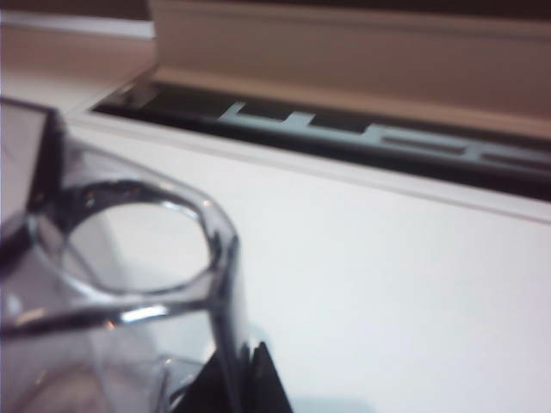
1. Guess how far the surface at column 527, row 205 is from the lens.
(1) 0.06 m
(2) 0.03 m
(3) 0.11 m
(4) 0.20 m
4
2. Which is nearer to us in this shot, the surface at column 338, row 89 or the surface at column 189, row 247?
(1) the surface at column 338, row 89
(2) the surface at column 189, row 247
2
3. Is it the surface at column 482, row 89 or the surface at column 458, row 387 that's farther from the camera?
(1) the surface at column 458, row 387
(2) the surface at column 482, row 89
2
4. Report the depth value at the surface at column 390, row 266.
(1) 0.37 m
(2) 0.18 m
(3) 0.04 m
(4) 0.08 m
2
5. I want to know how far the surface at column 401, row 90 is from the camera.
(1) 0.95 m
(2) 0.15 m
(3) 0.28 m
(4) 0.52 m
3
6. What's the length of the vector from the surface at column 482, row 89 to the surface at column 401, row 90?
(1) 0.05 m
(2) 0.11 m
1
